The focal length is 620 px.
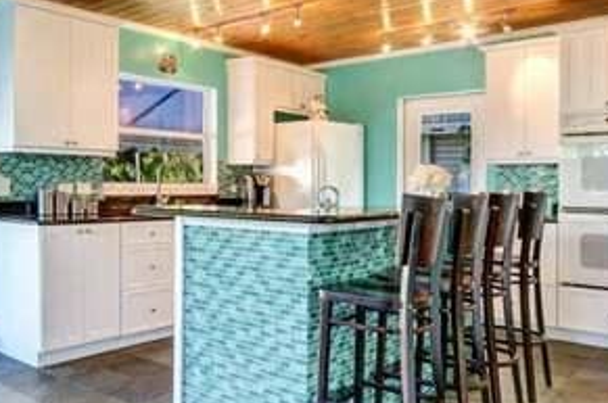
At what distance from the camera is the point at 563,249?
5147mm

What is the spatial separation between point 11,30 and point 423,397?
332cm

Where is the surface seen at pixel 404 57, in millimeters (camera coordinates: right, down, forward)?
(939, -1435, 6482)

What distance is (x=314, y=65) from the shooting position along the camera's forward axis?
6931 millimetres

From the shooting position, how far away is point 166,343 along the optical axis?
457 cm

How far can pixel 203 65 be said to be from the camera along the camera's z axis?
5787 mm

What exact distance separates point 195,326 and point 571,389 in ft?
7.52

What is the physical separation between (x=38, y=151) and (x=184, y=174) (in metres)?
1.77

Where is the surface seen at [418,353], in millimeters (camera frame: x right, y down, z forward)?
(498, 698, 3036)

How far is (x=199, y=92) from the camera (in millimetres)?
5884

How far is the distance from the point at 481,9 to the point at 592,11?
90 cm

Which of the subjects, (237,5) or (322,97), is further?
(322,97)

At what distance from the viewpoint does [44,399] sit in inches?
128

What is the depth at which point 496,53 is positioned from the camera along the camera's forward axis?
18.3ft

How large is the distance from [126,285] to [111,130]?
46.4 inches

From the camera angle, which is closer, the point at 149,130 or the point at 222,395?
the point at 222,395

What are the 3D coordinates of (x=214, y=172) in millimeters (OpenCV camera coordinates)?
(-885, -282, 5933)

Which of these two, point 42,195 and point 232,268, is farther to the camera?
point 42,195

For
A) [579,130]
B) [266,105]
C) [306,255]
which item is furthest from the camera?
[266,105]

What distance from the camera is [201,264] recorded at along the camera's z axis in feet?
9.94

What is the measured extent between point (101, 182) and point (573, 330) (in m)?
3.78

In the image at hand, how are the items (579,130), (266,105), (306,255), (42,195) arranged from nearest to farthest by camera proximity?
(306,255) < (42,195) < (579,130) < (266,105)

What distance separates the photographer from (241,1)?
15.3 feet
